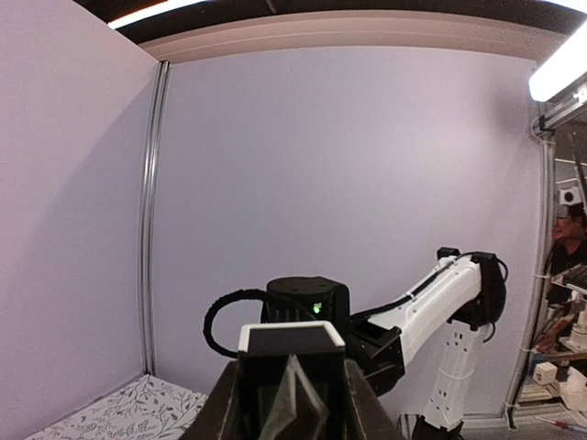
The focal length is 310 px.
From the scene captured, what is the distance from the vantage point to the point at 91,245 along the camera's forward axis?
25.14 inches

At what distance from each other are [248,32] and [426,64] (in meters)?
2.112

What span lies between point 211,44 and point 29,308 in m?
2.548

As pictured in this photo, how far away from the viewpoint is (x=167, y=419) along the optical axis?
579mm

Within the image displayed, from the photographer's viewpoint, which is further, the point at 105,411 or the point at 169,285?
the point at 169,285

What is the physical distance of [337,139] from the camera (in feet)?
2.310

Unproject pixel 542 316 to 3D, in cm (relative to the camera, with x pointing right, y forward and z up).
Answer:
(58.9, 54.5, -23.6)

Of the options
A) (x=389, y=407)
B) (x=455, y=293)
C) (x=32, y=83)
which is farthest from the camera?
(x=389, y=407)

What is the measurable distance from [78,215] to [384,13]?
2.395 meters

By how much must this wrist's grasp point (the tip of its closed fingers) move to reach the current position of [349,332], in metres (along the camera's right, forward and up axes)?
(0.052, 0.172, -0.053)

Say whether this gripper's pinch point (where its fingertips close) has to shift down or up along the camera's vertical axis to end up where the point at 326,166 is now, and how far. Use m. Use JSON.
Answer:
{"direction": "up", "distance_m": 0.166}

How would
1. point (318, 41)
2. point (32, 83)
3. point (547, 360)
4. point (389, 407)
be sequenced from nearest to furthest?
point (32, 83) → point (389, 407) → point (547, 360) → point (318, 41)

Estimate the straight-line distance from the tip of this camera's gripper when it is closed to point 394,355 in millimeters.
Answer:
228

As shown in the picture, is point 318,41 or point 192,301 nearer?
point 192,301

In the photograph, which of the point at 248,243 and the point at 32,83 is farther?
the point at 248,243

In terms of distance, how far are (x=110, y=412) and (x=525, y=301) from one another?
39.71 inches

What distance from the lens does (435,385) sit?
43.0 centimetres

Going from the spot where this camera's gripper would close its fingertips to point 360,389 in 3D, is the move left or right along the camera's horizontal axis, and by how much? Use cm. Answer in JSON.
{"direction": "right", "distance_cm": 1.8}

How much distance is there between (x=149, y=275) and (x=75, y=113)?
1.598 feet

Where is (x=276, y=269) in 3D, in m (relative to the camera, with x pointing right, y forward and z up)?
(-0.035, 0.735, -0.128)

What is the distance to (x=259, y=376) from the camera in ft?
0.246

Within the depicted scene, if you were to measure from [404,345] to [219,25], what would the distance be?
2.828 m

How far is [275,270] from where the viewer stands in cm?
73.5

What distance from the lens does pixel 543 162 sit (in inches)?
22.12

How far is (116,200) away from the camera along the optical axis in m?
0.719

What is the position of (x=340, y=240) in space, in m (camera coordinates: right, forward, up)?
(0.111, 0.698, -0.055)

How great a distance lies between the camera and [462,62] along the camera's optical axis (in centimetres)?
62.6
